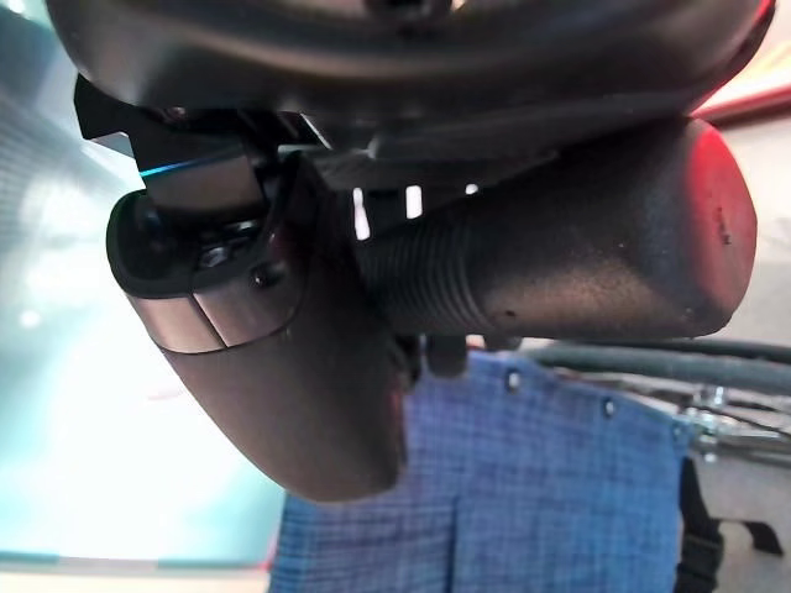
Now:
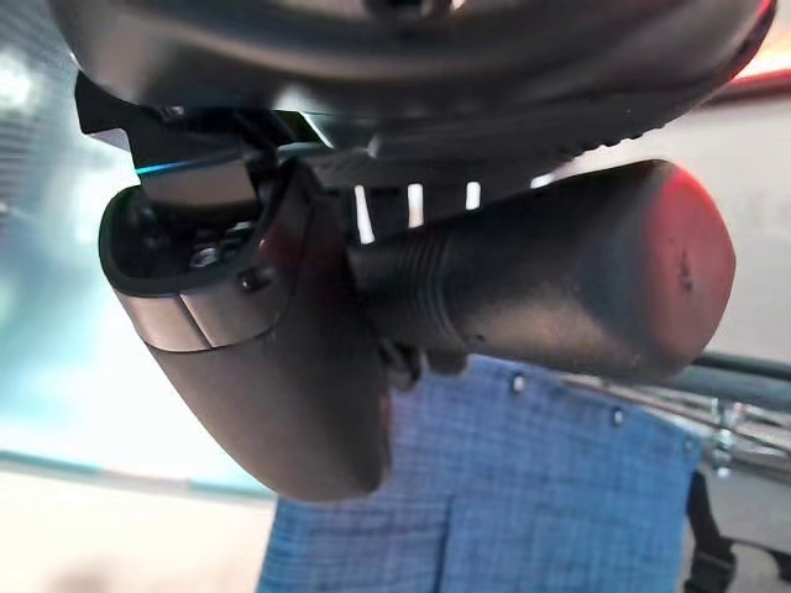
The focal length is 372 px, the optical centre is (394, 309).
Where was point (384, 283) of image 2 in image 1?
moved
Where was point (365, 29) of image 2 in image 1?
on the gripper
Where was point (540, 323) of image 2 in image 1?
moved
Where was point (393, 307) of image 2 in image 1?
moved
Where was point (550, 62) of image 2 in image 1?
on the gripper
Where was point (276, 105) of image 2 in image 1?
on the gripper
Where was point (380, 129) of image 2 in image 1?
on the gripper
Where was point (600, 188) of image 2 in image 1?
on the gripper
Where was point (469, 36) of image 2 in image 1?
on the gripper
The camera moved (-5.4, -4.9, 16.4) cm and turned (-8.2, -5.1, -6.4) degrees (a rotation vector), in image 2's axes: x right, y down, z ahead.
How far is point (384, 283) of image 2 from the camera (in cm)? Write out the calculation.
Same point in image 1: it moved, so can't triangulate
Estimated depth ≈ 7.8 cm
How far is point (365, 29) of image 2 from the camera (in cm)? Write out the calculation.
Same point in image 1: it moves with the camera, so can't triangulate
Estimated depth ≈ 4.1 cm
